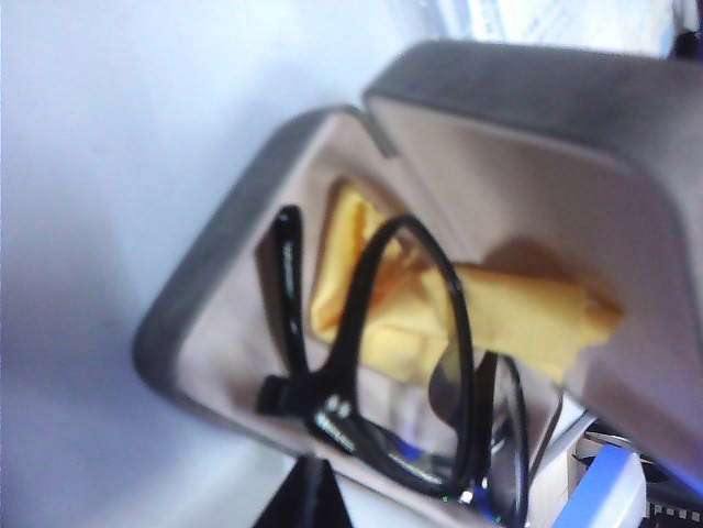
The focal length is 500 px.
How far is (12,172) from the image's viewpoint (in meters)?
0.07

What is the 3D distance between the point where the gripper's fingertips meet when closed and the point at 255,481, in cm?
2.4

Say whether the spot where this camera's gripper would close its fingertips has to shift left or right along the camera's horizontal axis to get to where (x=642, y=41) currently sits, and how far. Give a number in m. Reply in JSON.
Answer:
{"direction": "right", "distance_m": 0.143}

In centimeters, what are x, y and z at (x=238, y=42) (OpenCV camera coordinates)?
(-2.2, -4.0, 9.1)

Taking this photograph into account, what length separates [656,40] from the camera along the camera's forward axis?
25.5cm

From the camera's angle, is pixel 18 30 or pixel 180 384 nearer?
pixel 18 30

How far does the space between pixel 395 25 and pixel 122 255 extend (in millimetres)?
81

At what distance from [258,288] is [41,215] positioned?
40mm

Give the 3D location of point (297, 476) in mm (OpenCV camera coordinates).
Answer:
(-11, 37, 87)

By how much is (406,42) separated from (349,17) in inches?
0.77

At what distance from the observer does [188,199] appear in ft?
0.29

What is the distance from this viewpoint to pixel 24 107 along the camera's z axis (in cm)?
6.9

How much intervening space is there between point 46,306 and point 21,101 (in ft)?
0.10

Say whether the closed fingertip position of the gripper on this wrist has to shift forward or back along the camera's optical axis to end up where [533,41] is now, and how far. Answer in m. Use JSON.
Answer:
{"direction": "forward", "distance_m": 0.064}

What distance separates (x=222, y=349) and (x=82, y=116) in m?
0.05

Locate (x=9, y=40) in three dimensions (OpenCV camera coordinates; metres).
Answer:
(-0.047, -0.030, 0.067)

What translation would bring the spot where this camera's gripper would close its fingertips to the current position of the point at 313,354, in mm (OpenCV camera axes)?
(-2, -17, 20)

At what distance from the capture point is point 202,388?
0.315 feet

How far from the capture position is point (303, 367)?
11.0cm

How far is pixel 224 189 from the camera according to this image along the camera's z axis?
0.308ft

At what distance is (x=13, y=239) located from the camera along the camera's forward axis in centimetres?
7.1

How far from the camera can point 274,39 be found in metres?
0.10
